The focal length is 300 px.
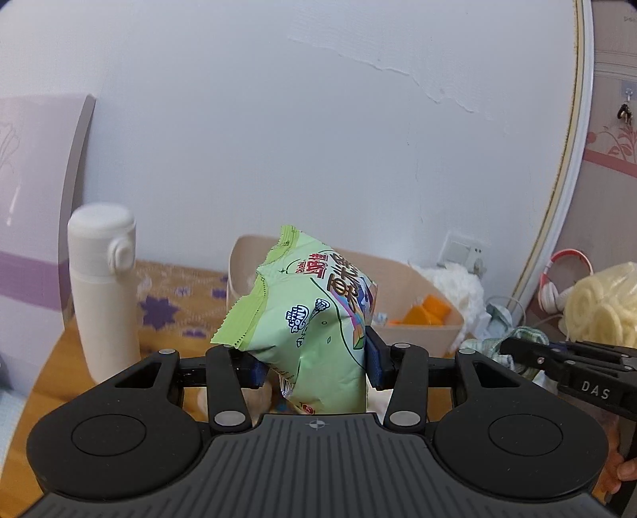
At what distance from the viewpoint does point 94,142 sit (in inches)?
15.62

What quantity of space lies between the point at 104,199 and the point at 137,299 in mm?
219

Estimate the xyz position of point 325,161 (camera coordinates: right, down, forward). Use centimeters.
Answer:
(1.7, -18.3, 52.6)

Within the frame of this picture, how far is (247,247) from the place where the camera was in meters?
0.421

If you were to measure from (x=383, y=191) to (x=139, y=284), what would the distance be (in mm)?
485

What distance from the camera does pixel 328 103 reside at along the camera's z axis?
481 millimetres

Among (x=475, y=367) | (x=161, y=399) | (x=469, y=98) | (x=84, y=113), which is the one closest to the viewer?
(x=161, y=399)

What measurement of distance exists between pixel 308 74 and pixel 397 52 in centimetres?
18.8

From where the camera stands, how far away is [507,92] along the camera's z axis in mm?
535

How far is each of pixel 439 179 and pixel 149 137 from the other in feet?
1.912

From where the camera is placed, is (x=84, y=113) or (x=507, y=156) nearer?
(x=84, y=113)

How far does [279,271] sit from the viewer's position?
0.130 meters

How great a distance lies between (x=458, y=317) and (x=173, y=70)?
1.936 feet

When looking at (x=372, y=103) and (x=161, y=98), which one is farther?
(x=372, y=103)

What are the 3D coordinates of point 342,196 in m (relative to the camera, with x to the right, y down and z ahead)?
(0.051, -0.126, 0.562)

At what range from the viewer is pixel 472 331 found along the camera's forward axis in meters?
0.587

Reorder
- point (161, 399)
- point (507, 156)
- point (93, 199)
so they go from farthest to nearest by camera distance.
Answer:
1. point (507, 156)
2. point (93, 199)
3. point (161, 399)

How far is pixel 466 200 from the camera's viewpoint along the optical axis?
63.4 centimetres

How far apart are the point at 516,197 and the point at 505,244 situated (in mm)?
140

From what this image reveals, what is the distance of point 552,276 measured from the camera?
69.8cm

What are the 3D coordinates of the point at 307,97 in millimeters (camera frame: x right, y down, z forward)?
(-15, -289, 468)

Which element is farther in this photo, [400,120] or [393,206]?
[393,206]

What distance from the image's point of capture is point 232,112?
0.450m
